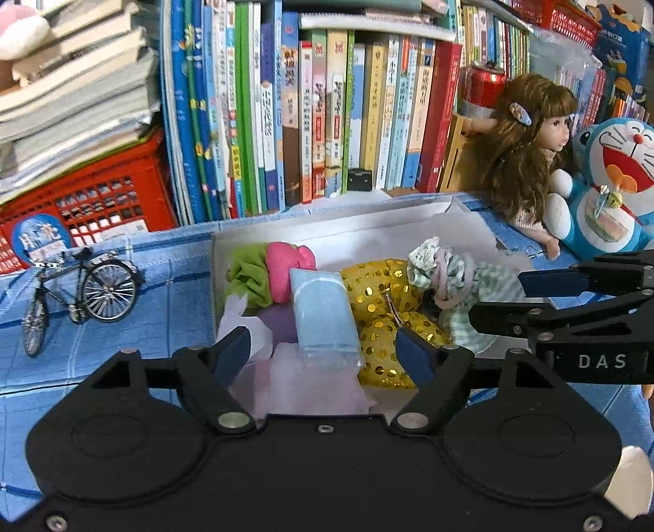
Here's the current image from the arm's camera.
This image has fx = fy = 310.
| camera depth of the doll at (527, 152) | 32.1 cm. |
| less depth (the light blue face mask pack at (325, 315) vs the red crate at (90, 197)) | The light blue face mask pack. |
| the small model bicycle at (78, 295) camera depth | 23.8 cm. |
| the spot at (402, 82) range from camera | 33.5 cm. |
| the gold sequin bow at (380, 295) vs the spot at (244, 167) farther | The spot at (244, 167). |
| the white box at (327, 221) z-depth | 32.6 cm. |
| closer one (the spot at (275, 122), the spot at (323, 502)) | The spot at (323, 502). |
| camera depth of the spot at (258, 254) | 23.7 cm. |
